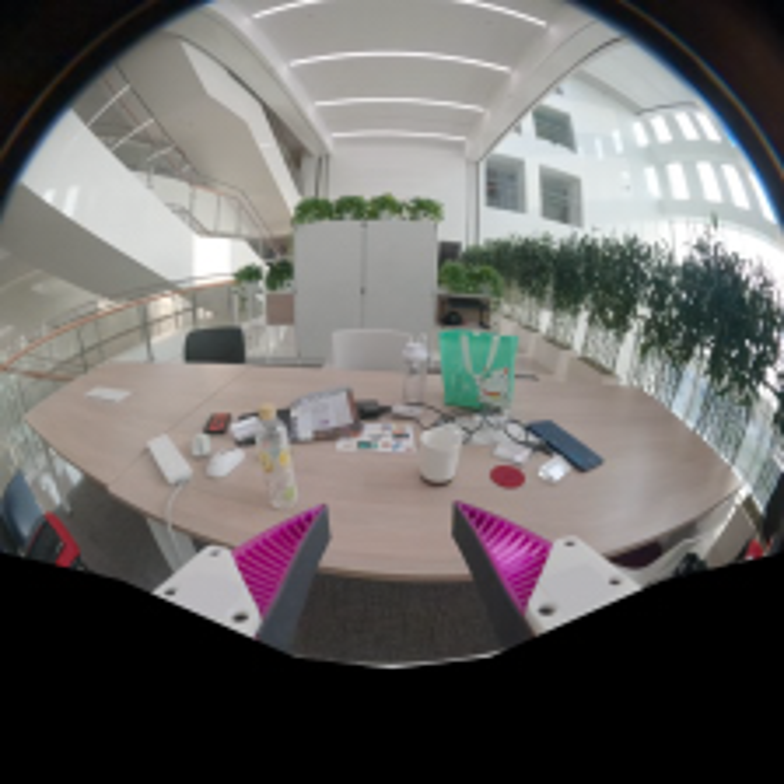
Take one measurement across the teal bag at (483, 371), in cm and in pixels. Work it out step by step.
Actual span ≈ 23.9 cm
Edge pixels: (442, 371), (512, 371)
Span in pixels = 512 - 442 = 70 px
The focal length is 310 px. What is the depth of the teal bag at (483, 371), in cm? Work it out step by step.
Distance = focal length * actual span / span in pixels = 310 * 23.9 / 70 = 105.8 cm
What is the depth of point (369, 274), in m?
3.168
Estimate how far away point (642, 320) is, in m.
2.208
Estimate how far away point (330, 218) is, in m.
3.044
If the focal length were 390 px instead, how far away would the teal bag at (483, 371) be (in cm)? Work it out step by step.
Distance = focal length * actual span / span in pixels = 390 * 23.9 / 70 = 133.2 cm
